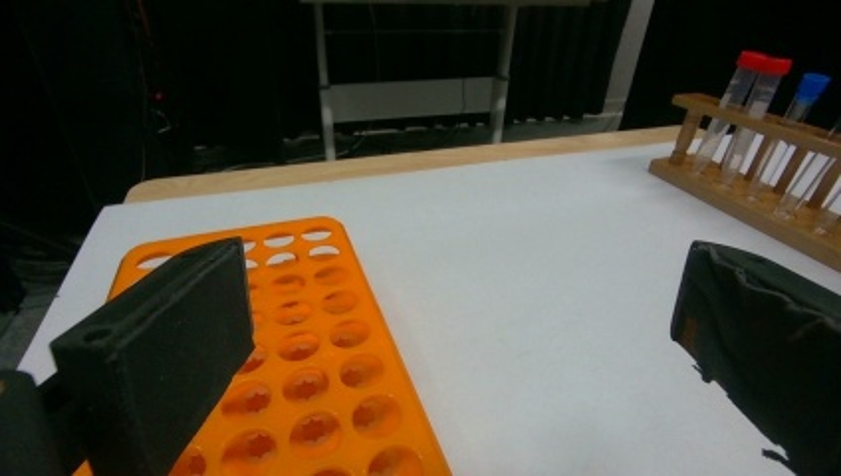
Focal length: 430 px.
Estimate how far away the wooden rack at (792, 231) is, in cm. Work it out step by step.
True size ≈ 8.6 cm
Edge pixels: (738, 219), (787, 125)
Size in the image = √((787 − 738)² + (219 − 125)²) = 106 px
Distance = focal length × true size / size in the image = 430 × 8.6 / 106 = 34.9 cm
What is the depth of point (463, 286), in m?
0.302
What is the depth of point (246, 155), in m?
1.772
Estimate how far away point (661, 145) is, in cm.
55.7
